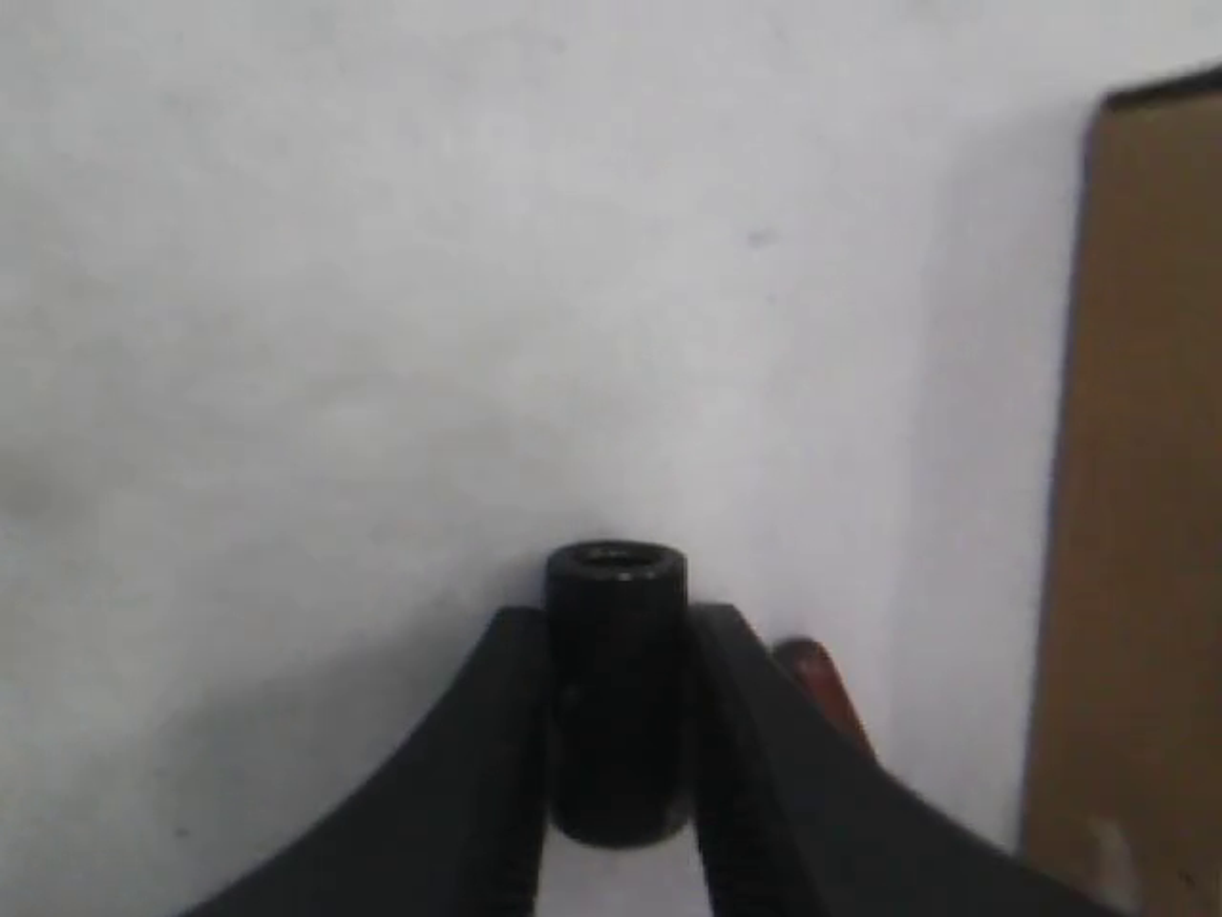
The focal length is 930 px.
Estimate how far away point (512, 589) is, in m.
0.121
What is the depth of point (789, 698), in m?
0.092
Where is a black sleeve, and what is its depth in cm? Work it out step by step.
Position in the image: (613, 692)
Edge pixels: (615, 540), (625, 848)
Span in the image = sqrt((625 - 615)^2 + (848 - 540)^2) = 308 px
Physical span: about 3.6 cm
Distance = focal length * physical span / span in the image = 930 * 3.6 / 308 = 10.9 cm
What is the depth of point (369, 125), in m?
0.106
